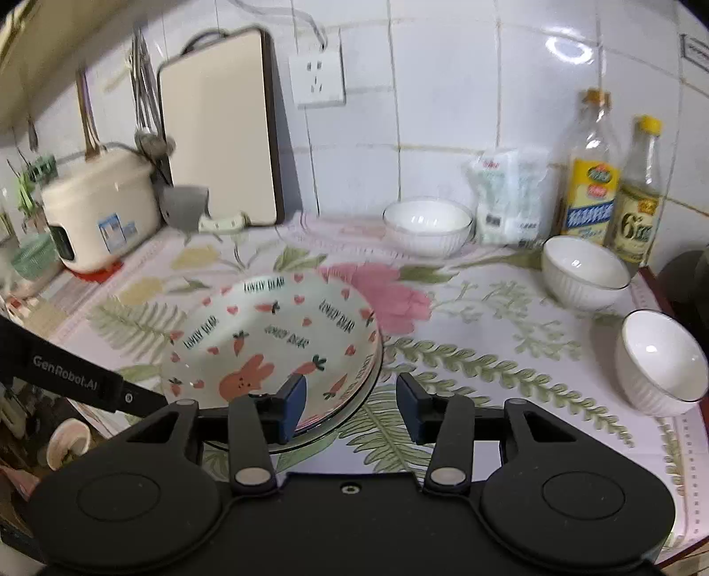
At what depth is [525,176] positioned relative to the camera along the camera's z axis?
1.284 ft

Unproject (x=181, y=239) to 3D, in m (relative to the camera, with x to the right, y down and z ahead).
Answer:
(-0.327, -0.131, 0.574)

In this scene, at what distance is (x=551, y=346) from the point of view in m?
0.300

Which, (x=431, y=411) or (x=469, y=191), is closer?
(x=431, y=411)

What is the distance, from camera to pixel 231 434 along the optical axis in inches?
2.83

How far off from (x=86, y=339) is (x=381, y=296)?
43.8 centimetres

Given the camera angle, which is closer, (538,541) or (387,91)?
(538,541)

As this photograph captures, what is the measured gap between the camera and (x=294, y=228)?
1.801ft

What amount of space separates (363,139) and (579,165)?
0.324 m

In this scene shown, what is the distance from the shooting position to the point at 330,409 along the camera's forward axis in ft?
0.729

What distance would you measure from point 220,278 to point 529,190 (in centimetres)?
46.4

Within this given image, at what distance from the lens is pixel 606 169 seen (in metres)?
0.305

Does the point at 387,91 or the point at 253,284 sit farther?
the point at 387,91

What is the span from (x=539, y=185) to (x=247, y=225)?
1.626ft

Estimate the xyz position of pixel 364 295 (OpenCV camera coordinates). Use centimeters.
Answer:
(1.8, -1.4, 39.2)

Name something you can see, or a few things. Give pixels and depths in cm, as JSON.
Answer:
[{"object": "packet", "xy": [509, 199], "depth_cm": 40.8}]

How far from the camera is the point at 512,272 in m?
0.403

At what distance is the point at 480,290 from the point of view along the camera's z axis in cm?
38.0
